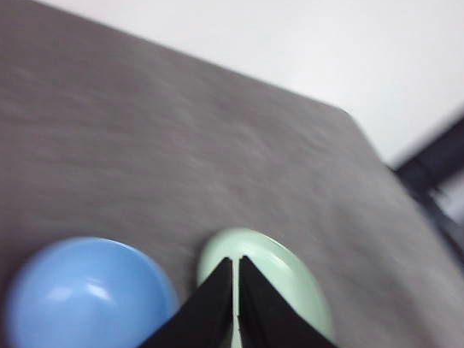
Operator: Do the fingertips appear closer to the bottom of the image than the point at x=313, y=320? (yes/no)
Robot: No
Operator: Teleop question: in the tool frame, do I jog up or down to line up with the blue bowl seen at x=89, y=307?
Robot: Down
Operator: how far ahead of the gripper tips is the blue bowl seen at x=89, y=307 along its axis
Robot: 20 centimetres
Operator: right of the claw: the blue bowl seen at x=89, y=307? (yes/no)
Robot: No
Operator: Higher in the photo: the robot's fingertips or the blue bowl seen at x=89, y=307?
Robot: The robot's fingertips
